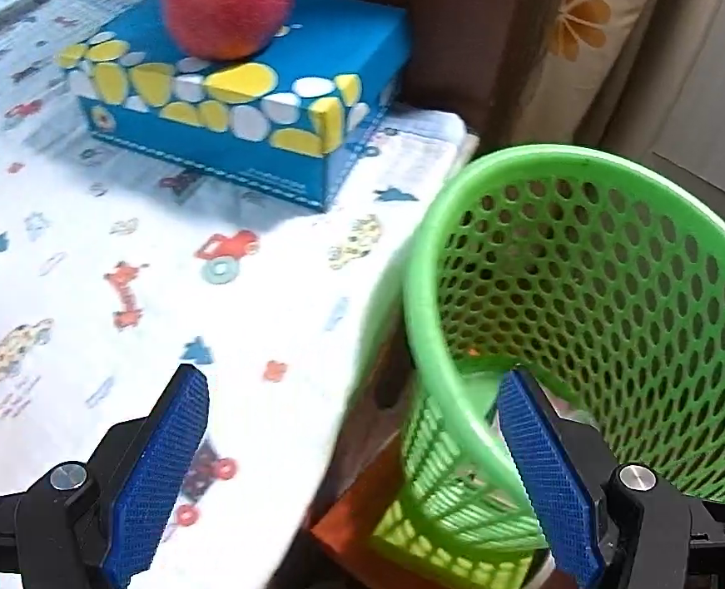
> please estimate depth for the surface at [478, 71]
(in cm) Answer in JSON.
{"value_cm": 37.3}
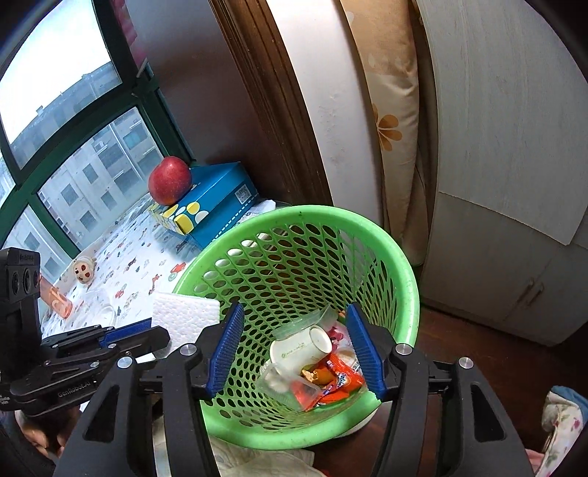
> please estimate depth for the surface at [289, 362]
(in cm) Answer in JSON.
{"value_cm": 31.6}
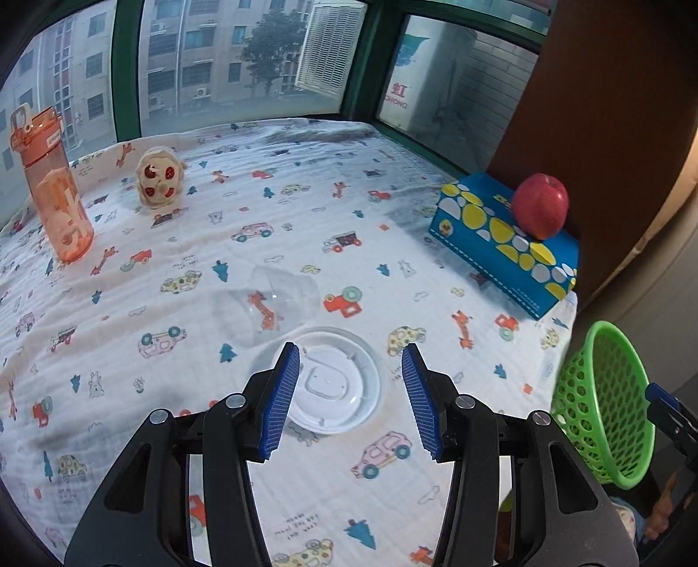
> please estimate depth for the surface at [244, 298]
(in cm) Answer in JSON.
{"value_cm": 25.8}
